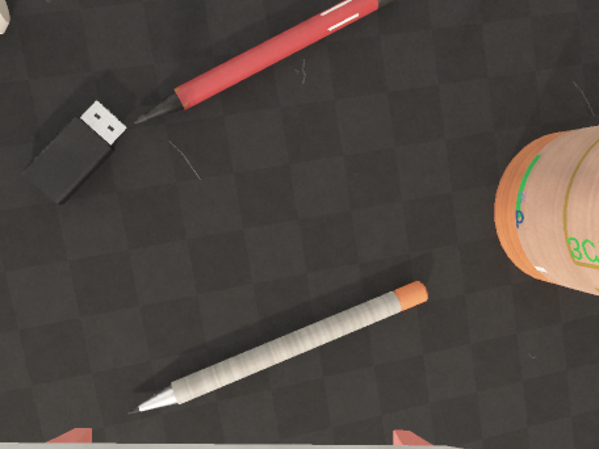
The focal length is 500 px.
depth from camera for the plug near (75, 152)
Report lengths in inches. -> The plug near (75, 152) sits about 7.0 in away.
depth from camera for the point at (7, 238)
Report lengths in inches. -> The point at (7, 238) sits about 7.2 in away.
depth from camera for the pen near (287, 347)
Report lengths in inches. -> The pen near (287, 347) sits about 7.8 in away.
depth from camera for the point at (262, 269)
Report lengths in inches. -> The point at (262, 269) sits about 8.0 in away.
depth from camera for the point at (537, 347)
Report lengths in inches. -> The point at (537, 347) sits about 9.1 in away.
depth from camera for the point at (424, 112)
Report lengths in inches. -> The point at (424, 112) sits about 8.3 in away.
